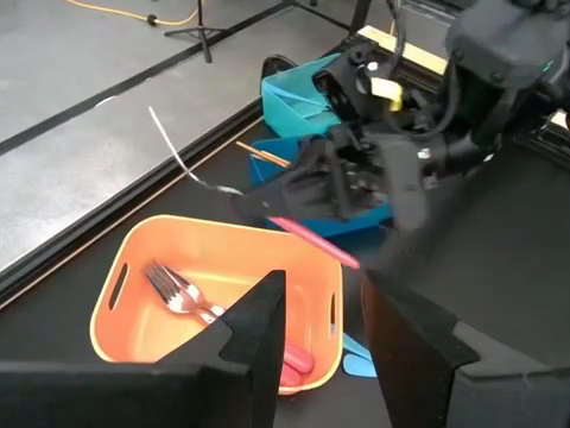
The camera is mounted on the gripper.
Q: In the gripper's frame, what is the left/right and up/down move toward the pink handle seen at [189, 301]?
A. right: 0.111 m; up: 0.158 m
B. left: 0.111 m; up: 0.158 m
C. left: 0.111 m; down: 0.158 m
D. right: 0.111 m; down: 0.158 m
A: C
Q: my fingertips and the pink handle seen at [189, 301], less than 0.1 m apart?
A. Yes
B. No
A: B
